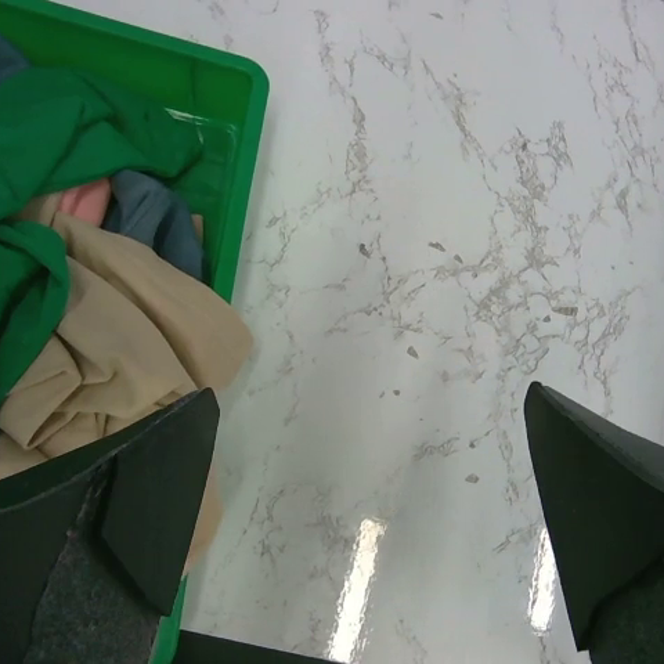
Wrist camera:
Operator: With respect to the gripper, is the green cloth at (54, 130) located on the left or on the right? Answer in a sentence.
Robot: Measured against the claw, the green cloth at (54, 130) lies left.
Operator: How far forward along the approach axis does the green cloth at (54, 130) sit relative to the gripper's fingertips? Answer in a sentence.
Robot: Along the gripper's pointing direction, the green cloth at (54, 130) lies ahead of the fingertips by 19 centimetres.
